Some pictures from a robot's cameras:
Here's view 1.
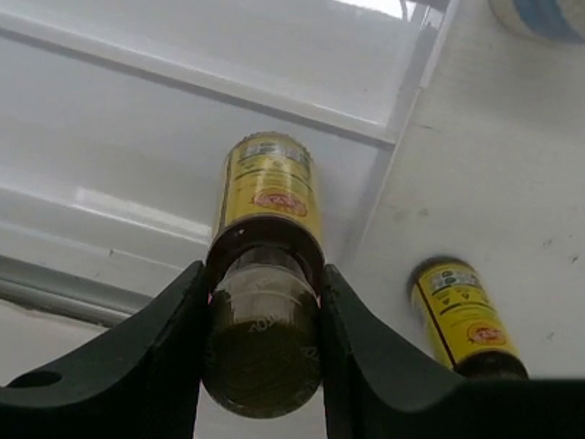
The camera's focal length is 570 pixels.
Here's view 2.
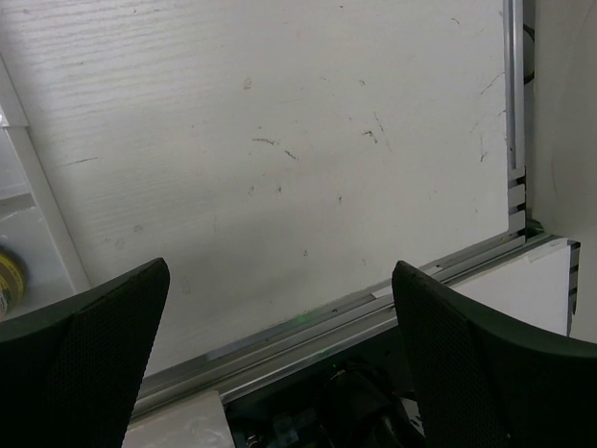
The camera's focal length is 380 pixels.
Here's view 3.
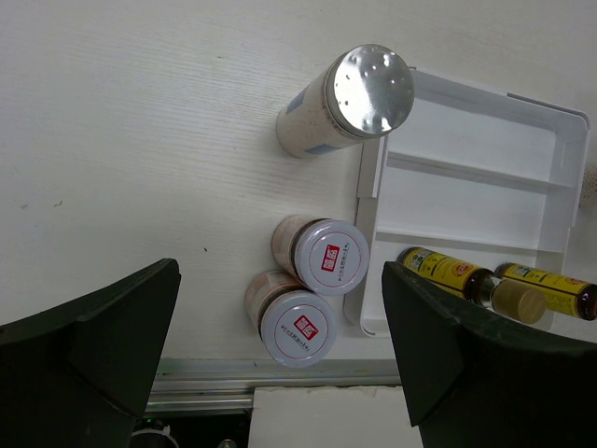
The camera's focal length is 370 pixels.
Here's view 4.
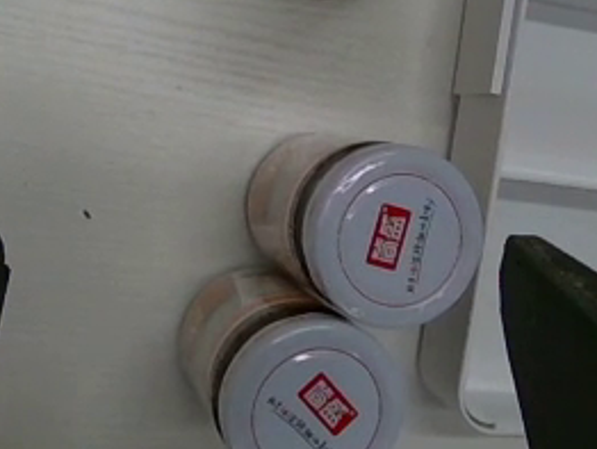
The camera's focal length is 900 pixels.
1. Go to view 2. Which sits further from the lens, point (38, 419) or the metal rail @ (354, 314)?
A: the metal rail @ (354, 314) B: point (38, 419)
A
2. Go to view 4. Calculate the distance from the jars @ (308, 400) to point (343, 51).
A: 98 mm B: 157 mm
B
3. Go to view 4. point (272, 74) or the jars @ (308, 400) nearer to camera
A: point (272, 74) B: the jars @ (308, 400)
B
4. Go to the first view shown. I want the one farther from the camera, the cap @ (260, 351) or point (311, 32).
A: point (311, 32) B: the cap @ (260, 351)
A
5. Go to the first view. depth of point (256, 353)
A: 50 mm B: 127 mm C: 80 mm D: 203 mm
B
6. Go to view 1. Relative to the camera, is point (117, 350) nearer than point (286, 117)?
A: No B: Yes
B
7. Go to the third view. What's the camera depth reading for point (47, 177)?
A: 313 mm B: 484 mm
A
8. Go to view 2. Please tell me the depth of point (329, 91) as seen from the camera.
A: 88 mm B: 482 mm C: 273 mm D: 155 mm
C
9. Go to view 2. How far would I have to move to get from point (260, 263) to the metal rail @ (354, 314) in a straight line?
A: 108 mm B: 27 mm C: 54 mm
A
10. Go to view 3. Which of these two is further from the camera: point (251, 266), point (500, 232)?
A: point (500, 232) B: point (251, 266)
A
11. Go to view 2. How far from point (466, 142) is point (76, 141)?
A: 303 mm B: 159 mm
A
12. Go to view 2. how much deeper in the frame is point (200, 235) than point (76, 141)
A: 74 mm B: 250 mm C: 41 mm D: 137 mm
C
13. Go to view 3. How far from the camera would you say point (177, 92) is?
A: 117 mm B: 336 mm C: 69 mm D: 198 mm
B
